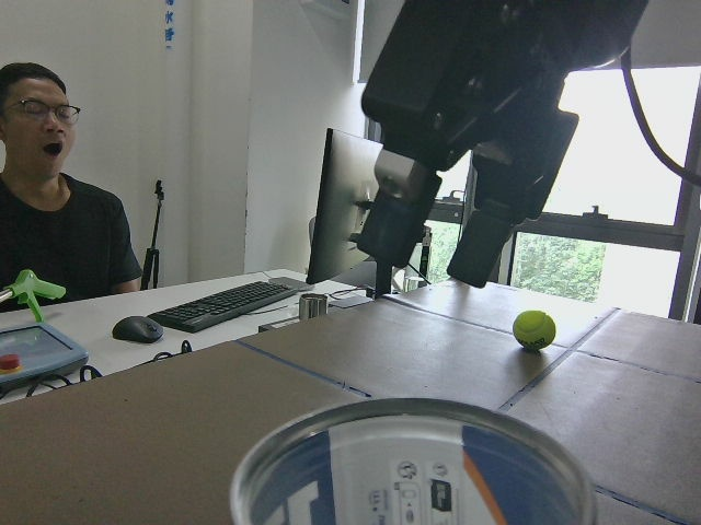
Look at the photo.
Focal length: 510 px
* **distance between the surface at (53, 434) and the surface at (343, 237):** 76.6 cm
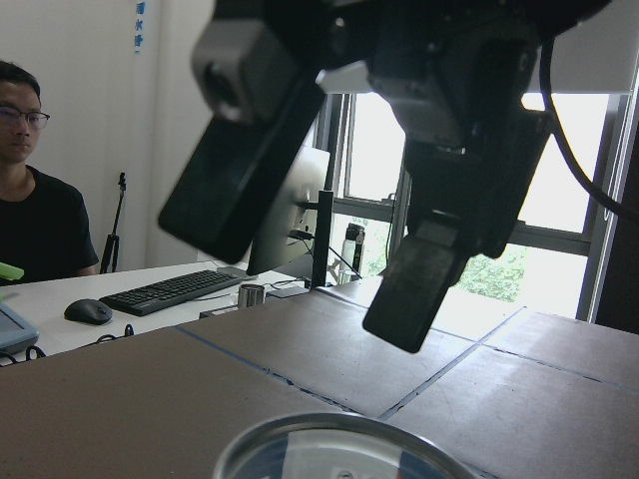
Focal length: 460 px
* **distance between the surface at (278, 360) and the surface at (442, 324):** 41.6 cm
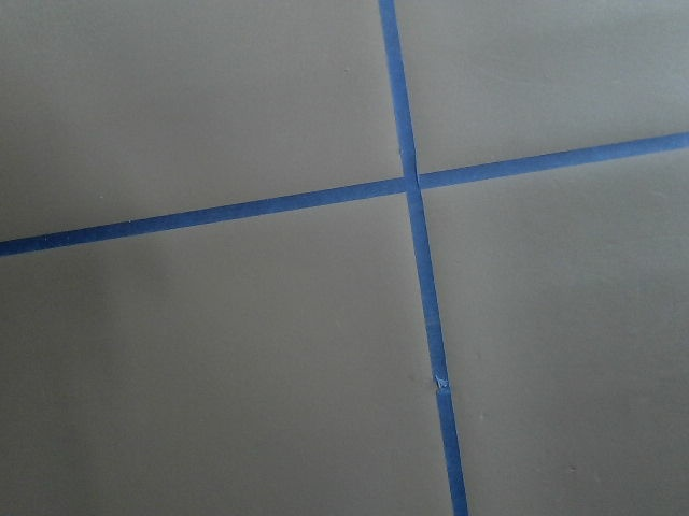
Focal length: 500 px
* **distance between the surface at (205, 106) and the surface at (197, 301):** 13.0 cm
